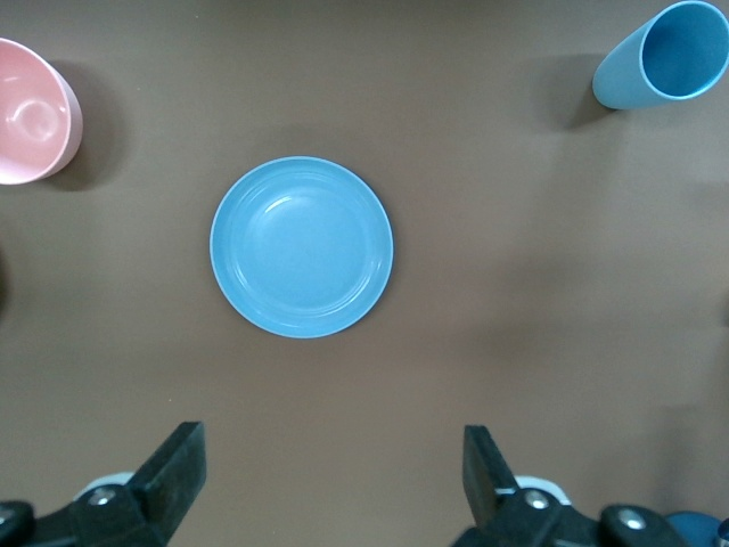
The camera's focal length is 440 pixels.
<question>The pink dish at column 41, row 128 is fixed in place; which horizontal direction should the blue plate at column 302, row 234 be shifted to reach it?
1) left
2) right</question>
<answer>1</answer>
<question>Is a finger opening of 370 mm too small for the blue plate at column 302, row 234?
1) Yes
2) No</question>
<answer>2</answer>
<question>To reach the pink dish at column 41, row 128, which vertical direction in the picture must the blue plate at column 302, row 234 travel?
1) up
2) down</question>
<answer>1</answer>
